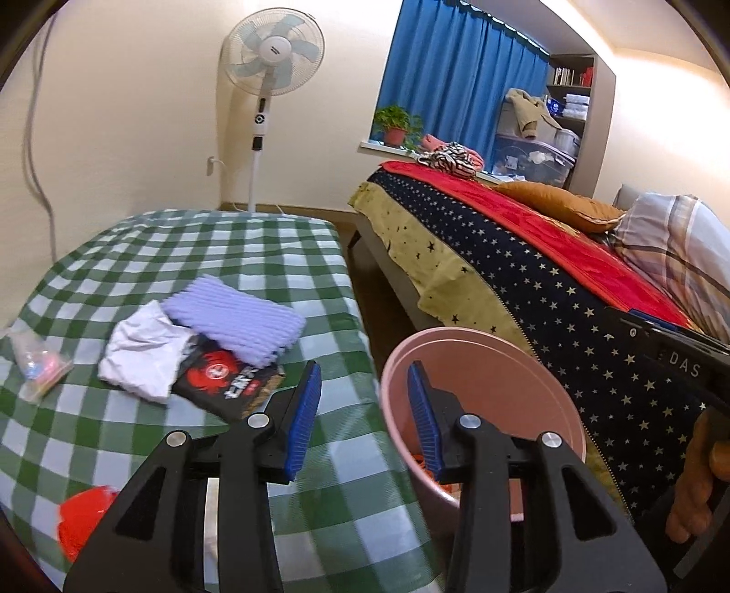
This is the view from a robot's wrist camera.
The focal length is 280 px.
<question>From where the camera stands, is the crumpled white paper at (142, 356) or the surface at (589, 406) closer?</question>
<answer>the crumpled white paper at (142, 356)</answer>
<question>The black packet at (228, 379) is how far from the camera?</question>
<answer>19.8 centimeters</answer>
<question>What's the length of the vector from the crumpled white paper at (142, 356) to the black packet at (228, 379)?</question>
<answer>8.2 centimeters</answer>
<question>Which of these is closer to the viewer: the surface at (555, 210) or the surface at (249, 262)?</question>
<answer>the surface at (249, 262)</answer>
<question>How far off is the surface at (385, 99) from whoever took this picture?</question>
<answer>177.0 centimeters</answer>
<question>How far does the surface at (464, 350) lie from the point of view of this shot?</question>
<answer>35.2 centimeters</answer>
